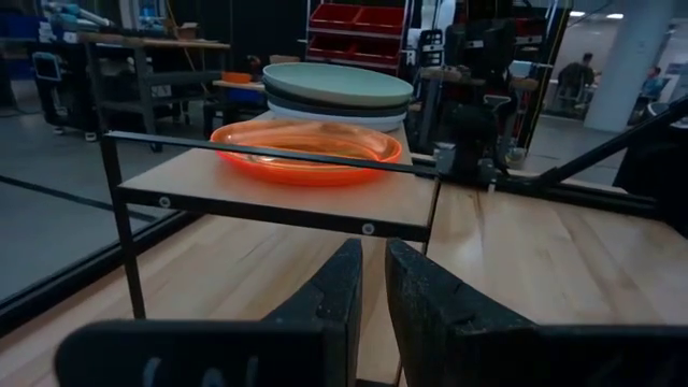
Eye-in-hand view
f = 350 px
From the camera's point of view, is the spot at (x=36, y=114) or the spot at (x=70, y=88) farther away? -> Of the two, the spot at (x=70, y=88) and the spot at (x=36, y=114), the farther is the spot at (x=36, y=114).
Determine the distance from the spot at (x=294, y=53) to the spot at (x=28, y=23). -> The spot at (x=294, y=53) and the spot at (x=28, y=23) are 366 cm apart.
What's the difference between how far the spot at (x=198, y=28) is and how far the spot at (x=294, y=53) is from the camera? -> Taking the spot at (x=294, y=53) as the reference, the spot at (x=198, y=28) is farther away by 56 cm.
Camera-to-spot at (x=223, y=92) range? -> Along the camera's viewing axis, the spot at (x=223, y=92) is 322 cm out.
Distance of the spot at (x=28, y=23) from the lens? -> The depth at the spot at (x=28, y=23) is 439 cm.
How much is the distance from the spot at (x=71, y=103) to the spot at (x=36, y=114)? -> The 3D distance between the spot at (x=71, y=103) and the spot at (x=36, y=114) comes to 131 cm.
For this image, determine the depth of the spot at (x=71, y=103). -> The picture puts the spot at (x=71, y=103) at a depth of 360 cm.
